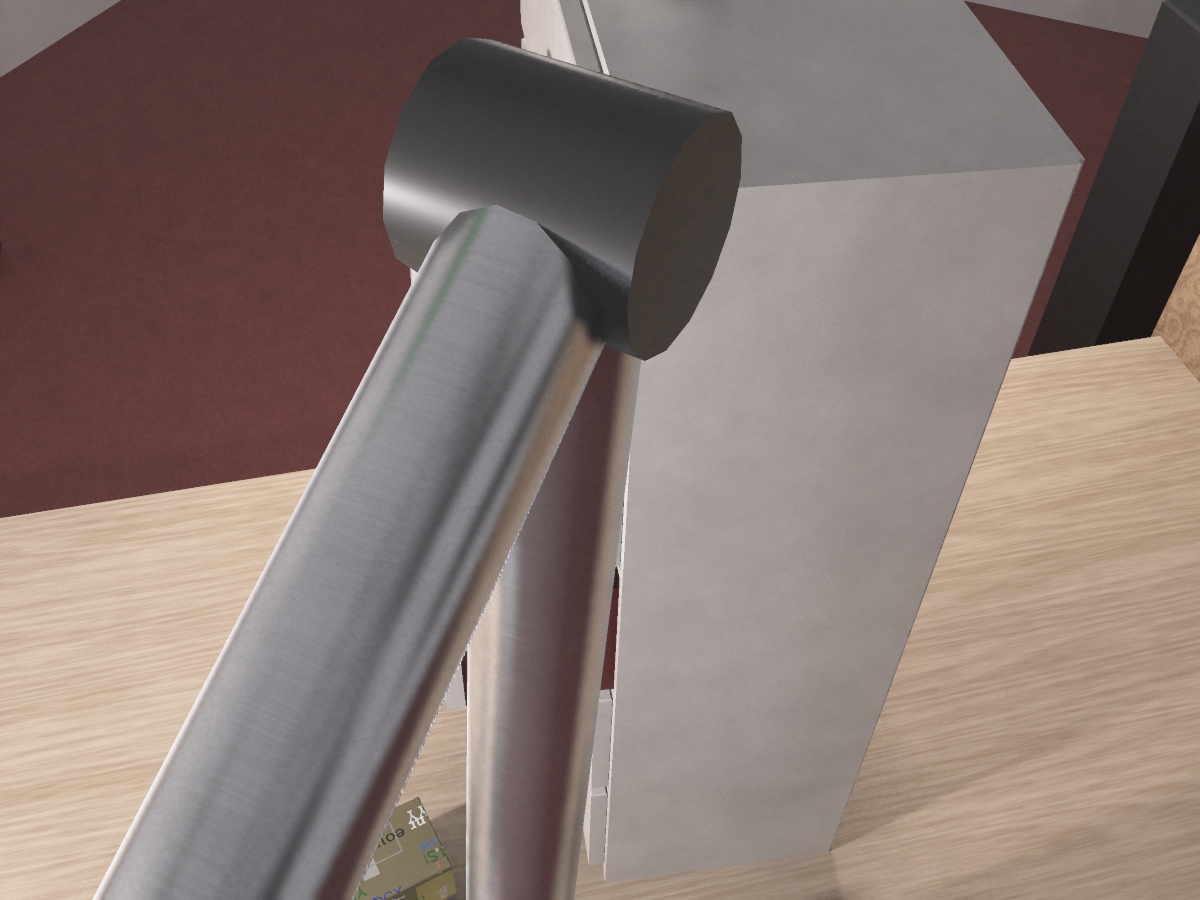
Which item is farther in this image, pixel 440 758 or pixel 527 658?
pixel 440 758

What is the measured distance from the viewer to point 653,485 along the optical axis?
1.942 ft

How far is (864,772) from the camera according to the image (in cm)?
100.2

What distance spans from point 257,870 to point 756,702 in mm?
543

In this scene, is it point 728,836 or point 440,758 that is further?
point 440,758

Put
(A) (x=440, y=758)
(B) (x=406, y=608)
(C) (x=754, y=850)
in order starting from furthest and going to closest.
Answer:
(A) (x=440, y=758), (C) (x=754, y=850), (B) (x=406, y=608)

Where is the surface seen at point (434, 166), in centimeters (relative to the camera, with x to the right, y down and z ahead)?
(-4.3, -7.5, 31.1)

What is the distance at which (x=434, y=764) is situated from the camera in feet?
3.277

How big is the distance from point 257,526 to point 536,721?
787 millimetres

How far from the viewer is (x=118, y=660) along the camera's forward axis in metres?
1.062

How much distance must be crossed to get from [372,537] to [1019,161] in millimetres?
338

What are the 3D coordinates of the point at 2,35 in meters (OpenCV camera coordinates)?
(-1.594, -1.105, 3.156)

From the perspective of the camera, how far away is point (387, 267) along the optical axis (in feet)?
8.740

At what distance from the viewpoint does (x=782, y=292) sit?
512 mm

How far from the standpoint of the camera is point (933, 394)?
0.574 metres

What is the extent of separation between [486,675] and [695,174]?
218 mm

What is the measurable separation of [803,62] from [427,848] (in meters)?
0.615

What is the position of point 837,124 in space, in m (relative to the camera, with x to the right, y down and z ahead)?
(0.101, -0.138, 0.503)

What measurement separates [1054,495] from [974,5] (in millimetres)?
2838

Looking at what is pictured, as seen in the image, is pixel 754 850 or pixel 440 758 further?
pixel 440 758

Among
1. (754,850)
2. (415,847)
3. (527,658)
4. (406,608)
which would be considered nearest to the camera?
(406,608)

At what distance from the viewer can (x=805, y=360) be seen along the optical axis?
544mm

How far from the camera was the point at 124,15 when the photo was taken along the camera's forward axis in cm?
344.3
